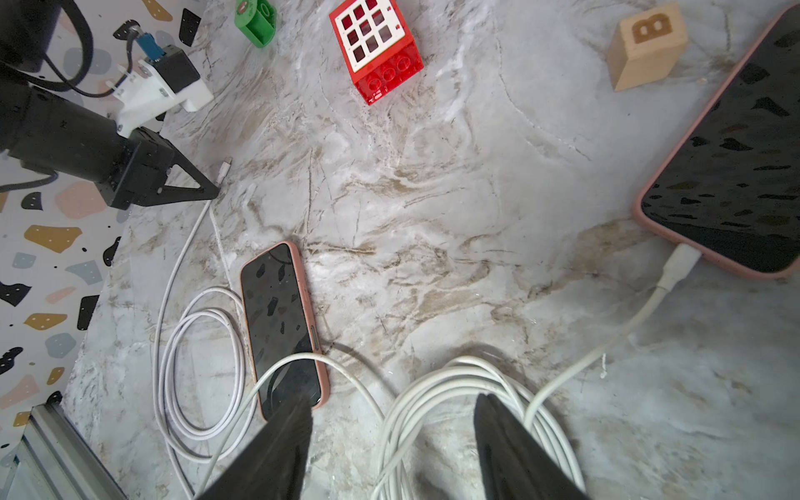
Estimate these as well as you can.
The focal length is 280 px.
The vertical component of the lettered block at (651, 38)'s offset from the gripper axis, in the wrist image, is 12 centimeters up.
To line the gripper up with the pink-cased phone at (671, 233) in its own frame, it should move 16 centimeters right and 2 centimeters up.
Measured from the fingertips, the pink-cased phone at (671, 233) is 19 centimeters away.
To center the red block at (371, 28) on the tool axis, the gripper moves 2 centimeters left and 14 centimeters up.
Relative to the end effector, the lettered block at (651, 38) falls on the right.
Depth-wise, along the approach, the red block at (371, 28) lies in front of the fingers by 26 centimeters.
